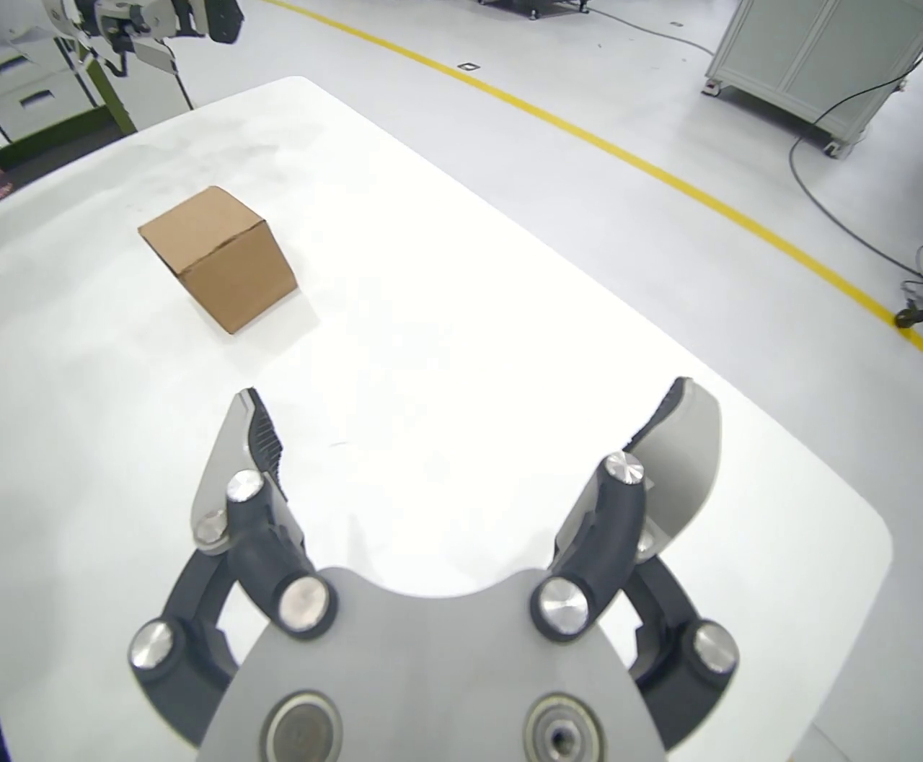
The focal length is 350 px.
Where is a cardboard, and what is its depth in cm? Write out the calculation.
Position in the image: (216, 244)
Edge pixels: (184, 285), (264, 219)
Span in pixels = sqrt((264 - 184)^2 + (285 - 219)^2) = 104 px
Physical span ≈ 8.2 cm
Distance = focal length * physical span / span in pixels = 350 * 8.2 / 104 = 27.6 cm
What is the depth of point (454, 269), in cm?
37.0
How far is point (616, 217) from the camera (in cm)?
141.2
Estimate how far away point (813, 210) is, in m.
1.552
